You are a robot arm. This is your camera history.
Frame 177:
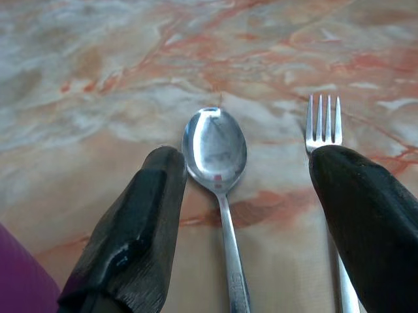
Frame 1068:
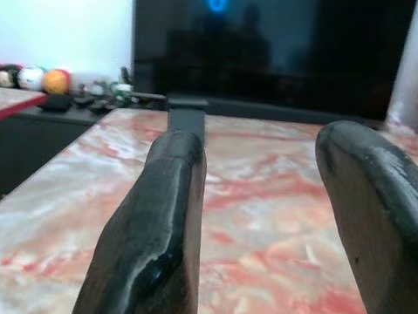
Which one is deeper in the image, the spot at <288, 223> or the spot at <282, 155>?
spot at <282, 155>
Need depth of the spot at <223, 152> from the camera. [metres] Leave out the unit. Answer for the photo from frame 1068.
0.619
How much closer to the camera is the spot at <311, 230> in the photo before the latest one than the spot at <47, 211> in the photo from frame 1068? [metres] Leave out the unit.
0.261
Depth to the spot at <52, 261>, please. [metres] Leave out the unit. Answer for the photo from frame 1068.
0.316
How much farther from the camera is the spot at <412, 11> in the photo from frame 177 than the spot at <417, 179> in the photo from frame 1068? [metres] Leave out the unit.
0.243
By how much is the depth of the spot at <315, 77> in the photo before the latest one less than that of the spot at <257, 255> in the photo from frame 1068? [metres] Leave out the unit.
0.118
